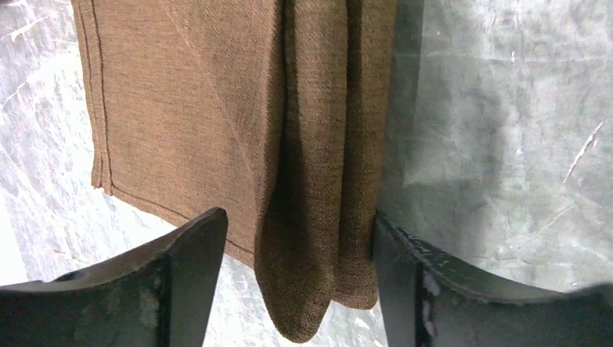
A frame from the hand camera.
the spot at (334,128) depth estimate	4.6 inches
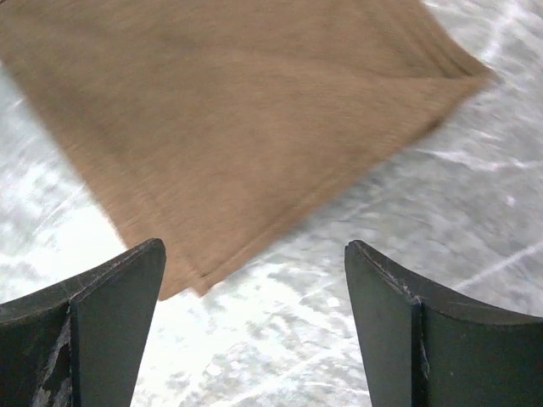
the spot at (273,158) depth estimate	9.6 inches
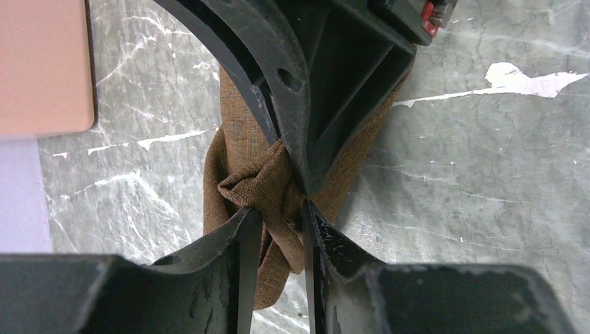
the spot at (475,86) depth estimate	5.5 inches
